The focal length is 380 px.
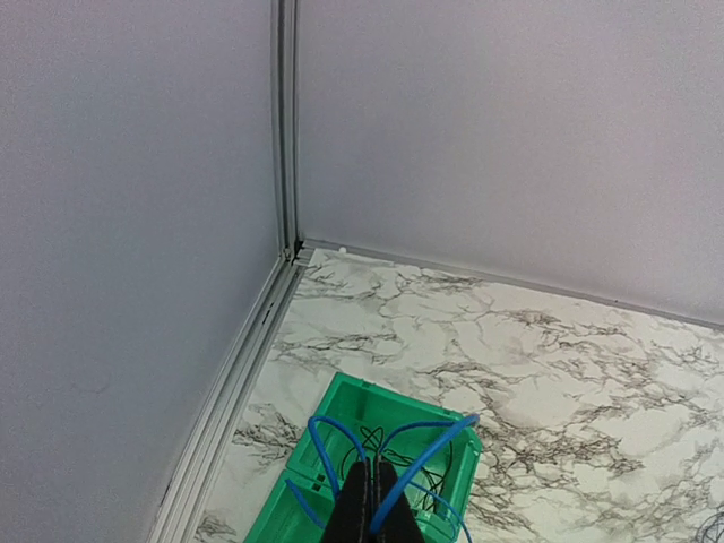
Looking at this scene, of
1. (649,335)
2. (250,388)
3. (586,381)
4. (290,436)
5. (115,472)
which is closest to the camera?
(115,472)

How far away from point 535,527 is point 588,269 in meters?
0.454

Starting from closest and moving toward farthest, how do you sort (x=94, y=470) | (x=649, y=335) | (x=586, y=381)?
(x=94, y=470), (x=586, y=381), (x=649, y=335)

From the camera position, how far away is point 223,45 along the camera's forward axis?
1.105ft

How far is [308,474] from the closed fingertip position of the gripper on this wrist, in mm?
257

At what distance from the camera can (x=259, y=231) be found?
574 mm

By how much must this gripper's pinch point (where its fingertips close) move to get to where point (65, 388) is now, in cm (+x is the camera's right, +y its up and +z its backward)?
(-23.2, -3.0, -12.5)

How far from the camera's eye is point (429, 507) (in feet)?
1.162

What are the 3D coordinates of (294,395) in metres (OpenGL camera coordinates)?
(-0.093, -0.145, -0.457)

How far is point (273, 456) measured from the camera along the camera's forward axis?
394 millimetres

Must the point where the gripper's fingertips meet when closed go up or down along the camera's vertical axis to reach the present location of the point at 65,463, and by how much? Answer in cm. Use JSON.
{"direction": "down", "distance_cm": 9.4}

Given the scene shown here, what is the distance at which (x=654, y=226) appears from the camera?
0.527 m

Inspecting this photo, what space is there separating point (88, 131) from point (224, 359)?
1.246 ft

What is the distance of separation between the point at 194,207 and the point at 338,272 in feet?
0.967

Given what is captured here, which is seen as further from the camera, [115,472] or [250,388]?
[250,388]

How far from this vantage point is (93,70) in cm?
18.7

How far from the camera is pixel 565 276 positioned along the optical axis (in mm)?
636

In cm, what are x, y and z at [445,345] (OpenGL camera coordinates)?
(10.9, -9.5, -53.4)

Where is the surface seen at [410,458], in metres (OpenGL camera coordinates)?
(0.046, -0.203, -0.397)

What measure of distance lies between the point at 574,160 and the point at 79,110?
0.587 m

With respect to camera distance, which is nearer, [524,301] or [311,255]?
[524,301]

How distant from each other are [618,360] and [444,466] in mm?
359

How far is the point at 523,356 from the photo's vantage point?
1.727ft

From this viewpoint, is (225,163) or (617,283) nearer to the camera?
(225,163)

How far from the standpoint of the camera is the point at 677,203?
486 millimetres

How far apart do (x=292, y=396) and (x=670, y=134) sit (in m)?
0.657

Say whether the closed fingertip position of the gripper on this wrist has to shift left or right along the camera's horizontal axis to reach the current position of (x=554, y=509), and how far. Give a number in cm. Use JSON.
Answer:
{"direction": "right", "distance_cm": 21.9}
